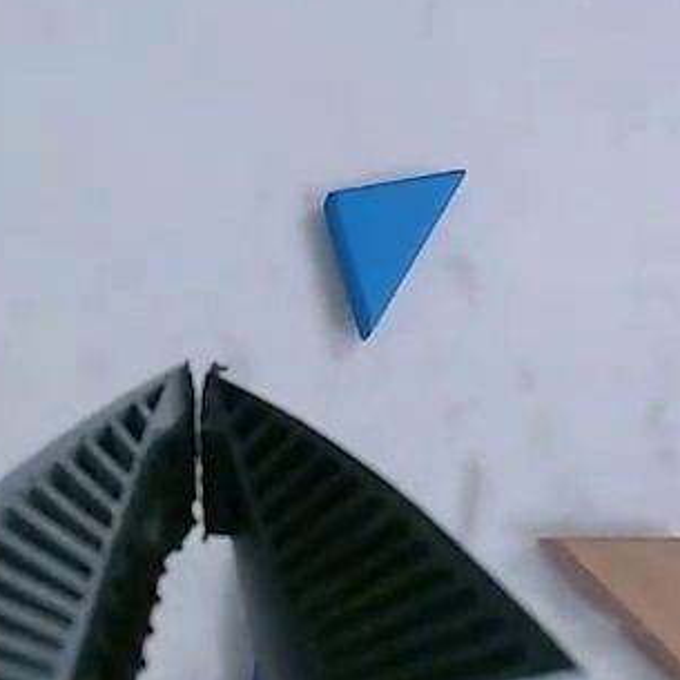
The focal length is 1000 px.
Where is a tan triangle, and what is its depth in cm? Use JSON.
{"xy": [654, 605], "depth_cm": 20.0}
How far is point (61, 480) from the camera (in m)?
0.106
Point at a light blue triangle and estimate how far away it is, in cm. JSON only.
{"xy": [389, 244], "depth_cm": 21.9}
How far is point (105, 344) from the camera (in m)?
0.211
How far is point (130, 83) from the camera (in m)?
0.234
